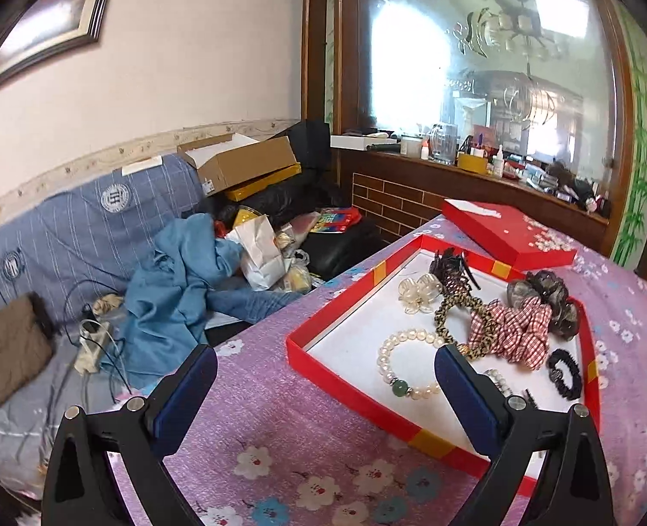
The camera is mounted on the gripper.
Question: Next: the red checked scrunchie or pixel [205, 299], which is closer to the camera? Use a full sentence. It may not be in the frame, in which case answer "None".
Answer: Of the red checked scrunchie and pixel [205, 299], the camera is closer to the red checked scrunchie.

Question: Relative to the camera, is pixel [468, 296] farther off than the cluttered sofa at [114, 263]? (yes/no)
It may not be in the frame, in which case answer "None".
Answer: No.

